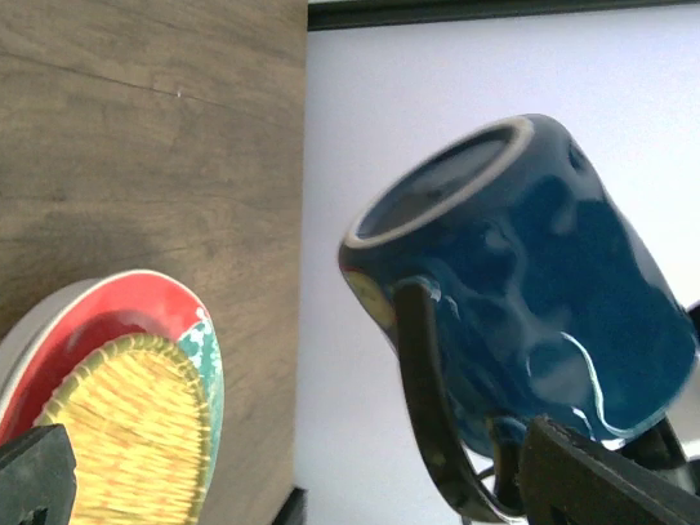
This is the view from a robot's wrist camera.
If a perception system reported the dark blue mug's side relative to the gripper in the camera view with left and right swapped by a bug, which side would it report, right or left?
left

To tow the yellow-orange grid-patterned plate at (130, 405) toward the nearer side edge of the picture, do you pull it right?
no

